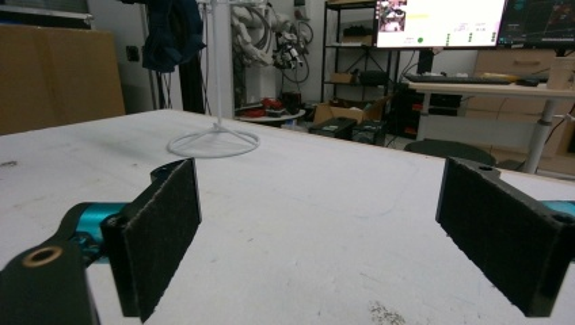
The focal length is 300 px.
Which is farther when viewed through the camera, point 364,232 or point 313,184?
point 313,184

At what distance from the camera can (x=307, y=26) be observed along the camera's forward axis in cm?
316.8

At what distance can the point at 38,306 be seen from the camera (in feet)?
0.141

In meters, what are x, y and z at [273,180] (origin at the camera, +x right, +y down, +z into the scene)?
(-0.016, 0.021, 0.325)

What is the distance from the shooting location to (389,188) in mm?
308

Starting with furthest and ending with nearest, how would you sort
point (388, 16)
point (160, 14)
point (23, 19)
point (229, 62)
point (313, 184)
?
point (229, 62) → point (23, 19) → point (388, 16) → point (160, 14) → point (313, 184)

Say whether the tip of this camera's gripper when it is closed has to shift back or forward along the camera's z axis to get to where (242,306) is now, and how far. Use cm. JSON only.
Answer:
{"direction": "forward", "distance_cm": 5.3}

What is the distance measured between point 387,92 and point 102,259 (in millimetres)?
3003

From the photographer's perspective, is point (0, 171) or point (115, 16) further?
point (115, 16)

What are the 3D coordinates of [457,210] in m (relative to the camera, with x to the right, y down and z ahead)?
(0.053, 0.015, 0.092)

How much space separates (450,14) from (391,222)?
160.4cm

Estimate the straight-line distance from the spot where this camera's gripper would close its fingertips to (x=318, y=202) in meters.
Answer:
0.172

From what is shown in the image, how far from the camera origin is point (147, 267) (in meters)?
0.065

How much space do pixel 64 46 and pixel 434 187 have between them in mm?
1809

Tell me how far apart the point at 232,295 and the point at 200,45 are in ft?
0.859

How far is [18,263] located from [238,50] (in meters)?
2.872

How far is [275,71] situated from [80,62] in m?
2.034

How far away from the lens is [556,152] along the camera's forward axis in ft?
6.425

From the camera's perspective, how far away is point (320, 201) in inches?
11.09

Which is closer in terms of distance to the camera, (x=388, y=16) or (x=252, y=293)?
(x=252, y=293)

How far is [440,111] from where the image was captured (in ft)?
7.745

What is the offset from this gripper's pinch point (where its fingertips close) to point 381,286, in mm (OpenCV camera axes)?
(49, 70, 68)

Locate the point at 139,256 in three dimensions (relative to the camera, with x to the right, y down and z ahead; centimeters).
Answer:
(-3.1, 2.0, 6.2)

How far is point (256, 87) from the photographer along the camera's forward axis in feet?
9.758

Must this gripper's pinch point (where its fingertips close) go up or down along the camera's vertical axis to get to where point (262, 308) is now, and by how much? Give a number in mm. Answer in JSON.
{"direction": "down", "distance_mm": 76}

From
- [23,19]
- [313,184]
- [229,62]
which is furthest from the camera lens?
[229,62]

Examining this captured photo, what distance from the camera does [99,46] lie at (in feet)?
5.163
